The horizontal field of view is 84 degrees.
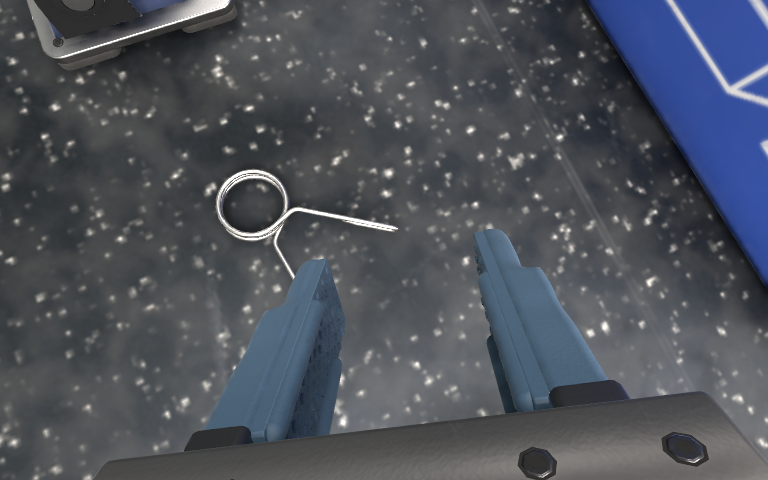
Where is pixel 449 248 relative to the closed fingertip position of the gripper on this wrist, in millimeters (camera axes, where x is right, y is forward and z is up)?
(49, 218, 7)

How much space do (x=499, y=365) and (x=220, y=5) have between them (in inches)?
15.09

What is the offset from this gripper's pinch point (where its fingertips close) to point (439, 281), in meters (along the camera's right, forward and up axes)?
(0.040, 0.213, -0.022)

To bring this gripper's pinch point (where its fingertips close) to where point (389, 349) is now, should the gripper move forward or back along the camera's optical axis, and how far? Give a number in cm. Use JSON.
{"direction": "forward", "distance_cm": 20.1}

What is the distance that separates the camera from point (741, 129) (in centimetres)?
33.1

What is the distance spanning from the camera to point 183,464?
2.63 inches

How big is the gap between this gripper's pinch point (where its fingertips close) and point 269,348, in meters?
0.060

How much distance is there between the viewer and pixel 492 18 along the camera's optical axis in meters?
0.408

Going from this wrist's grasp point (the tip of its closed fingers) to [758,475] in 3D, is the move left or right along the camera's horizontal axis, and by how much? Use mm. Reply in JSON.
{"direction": "right", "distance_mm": 34}

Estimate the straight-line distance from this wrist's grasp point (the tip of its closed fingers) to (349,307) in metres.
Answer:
0.212

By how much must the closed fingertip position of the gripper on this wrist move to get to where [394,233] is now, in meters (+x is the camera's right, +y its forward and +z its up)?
(0.001, 0.216, 0.020)

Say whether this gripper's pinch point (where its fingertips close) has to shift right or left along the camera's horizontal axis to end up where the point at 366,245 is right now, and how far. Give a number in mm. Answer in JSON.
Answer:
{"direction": "left", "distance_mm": 23}

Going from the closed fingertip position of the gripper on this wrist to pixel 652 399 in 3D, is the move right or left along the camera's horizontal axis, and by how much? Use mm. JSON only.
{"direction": "right", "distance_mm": 30}

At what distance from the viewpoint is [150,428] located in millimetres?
332

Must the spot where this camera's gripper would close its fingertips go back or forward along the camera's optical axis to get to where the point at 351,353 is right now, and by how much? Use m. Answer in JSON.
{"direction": "forward", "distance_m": 0.199}

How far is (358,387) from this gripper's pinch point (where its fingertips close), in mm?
224

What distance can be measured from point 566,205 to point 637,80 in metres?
0.139

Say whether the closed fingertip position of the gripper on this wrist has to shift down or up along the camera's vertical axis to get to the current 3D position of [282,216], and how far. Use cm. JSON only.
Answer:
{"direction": "up", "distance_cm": 3.3}

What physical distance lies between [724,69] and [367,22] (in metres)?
0.294

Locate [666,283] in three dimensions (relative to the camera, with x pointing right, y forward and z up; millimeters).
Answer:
(253, 380, -39)
